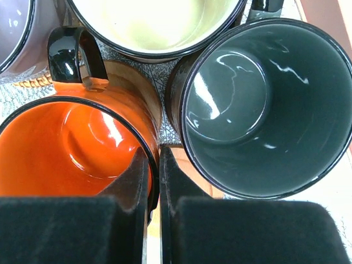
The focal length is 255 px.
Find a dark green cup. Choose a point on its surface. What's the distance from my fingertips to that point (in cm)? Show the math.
Where the fingertips would meet: at (155, 152), depth ≈ 14.9 cm
Dark green cup: at (267, 107), depth ≈ 20.2 cm
Forward = object depth - fingertip depth = 20.2 - 14.9 = 5.3 cm
Right of the fingertips ≈ 8.9 cm
Down from the fingertips ≈ -2.9 cm
Distance = sqrt(forward^2 + right^2 + down^2) = sqrt(5.3^2 + 8.9^2 + (-2.9)^2) = 10.8 cm
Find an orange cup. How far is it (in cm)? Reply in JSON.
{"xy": [67, 146], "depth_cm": 18.0}
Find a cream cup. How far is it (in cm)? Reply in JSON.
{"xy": [154, 1], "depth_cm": 19.7}
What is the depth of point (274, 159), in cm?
16.1
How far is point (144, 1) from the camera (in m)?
0.197
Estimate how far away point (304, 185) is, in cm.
13.1
